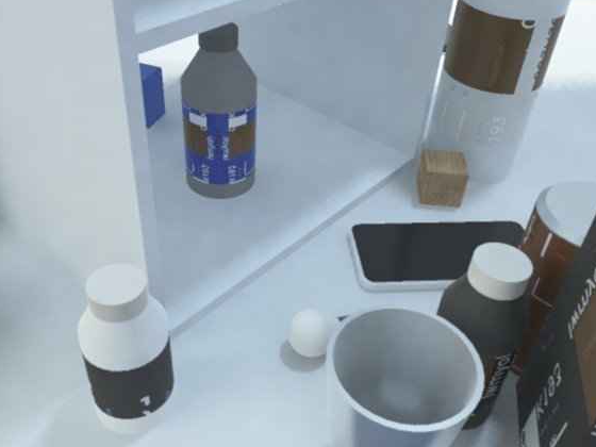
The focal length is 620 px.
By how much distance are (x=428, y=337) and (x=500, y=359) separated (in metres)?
0.046

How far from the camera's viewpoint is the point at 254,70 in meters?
0.681

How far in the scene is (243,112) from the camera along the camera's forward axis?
0.480 metres

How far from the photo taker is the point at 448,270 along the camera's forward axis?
0.475 m

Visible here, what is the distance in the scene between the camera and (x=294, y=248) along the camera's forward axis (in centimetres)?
49.0

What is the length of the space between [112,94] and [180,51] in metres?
0.494

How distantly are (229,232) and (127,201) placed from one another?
15.9 cm

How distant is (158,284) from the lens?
1.232ft

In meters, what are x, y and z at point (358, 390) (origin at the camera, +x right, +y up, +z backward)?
(0.033, -0.093, -0.347)

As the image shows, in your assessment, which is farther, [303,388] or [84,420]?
[303,388]

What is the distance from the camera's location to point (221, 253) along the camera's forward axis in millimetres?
471

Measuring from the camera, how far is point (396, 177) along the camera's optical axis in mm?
581

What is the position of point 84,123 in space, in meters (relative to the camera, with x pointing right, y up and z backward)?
(-0.113, 0.053, -0.329)

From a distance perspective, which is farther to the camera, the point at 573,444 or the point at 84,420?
the point at 84,420

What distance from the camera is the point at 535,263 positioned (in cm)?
36.1

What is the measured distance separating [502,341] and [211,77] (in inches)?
10.88
